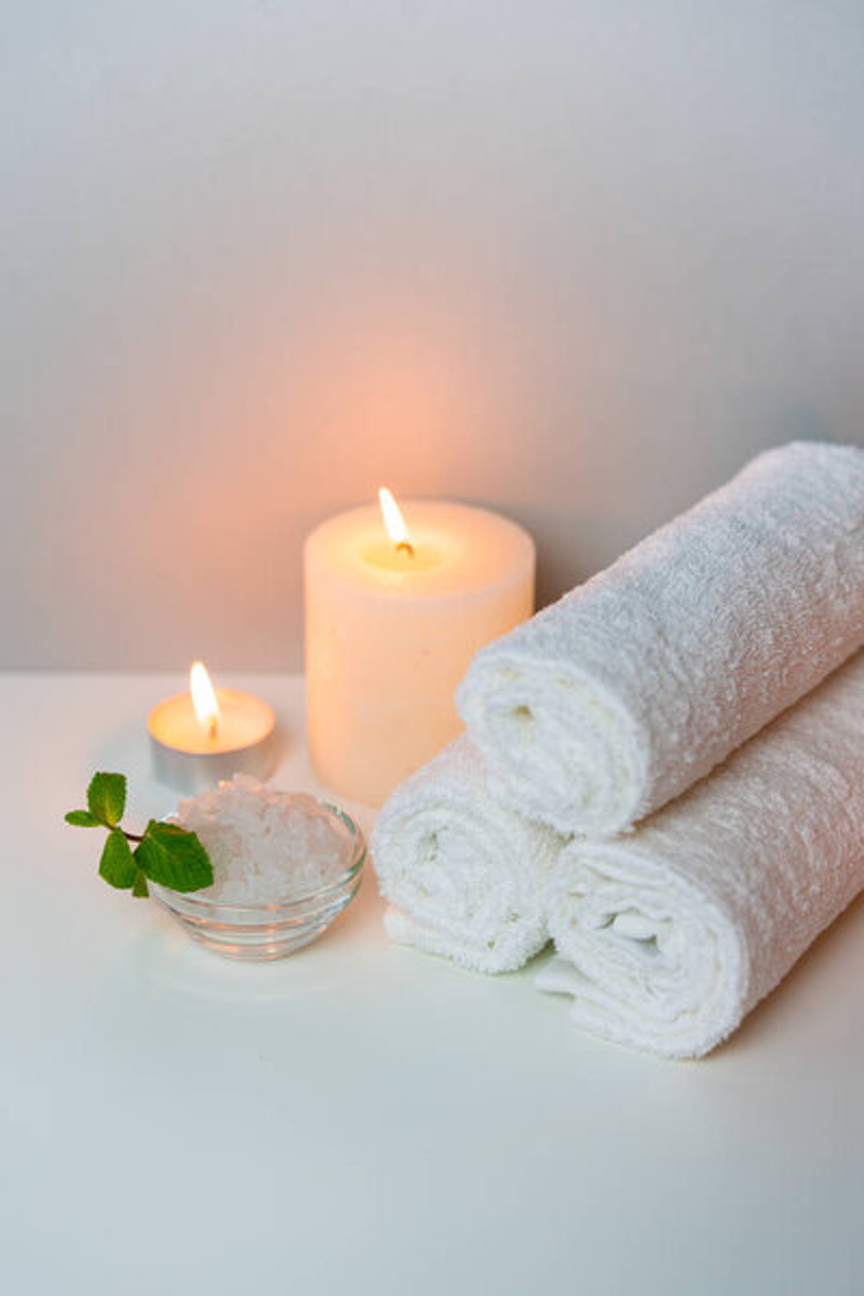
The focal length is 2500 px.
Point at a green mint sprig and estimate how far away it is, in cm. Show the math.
Position in the image: (150, 849)
Endpoints: (87, 802), (199, 888)
Apparent size = √((199 - 87)² + (888 - 802)²) = 141 px
Real size ≈ 3.9 cm
Depth = focal length · real size / apparent size = 2500 · 3.9 / 141 = 69.1 cm
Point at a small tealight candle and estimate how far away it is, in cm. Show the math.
Position in the image: (210, 735)
Endpoints: (150, 741), (275, 726)
Apparent size = √((275 - 150)² + (741 - 726)²) = 126 px
Real size ≈ 4.0 cm
Depth = focal length · real size / apparent size = 2500 · 4.0 / 126 = 79.4 cm
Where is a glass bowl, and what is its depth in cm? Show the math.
Position in the image: (266, 916)
Endpoints: (189, 934), (359, 884)
Apparent size = √((359 - 189)² + (934 - 884)²) = 177 px
Real size ≈ 4.9 cm
Depth = focal length · real size / apparent size = 2500 · 4.9 / 177 = 69.2 cm
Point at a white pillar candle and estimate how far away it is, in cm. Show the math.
Position in the image: (402, 633)
Endpoints: (333, 789), (461, 504)
Apparent size = √((461 - 333)² + (789 - 504)²) = 312 px
Real size ≈ 9.5 cm
Depth = focal length · real size / apparent size = 2500 · 9.5 / 312 = 76.1 cm
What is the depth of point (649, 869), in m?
0.65
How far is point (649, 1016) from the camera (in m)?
0.67
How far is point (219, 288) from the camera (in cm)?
78.8
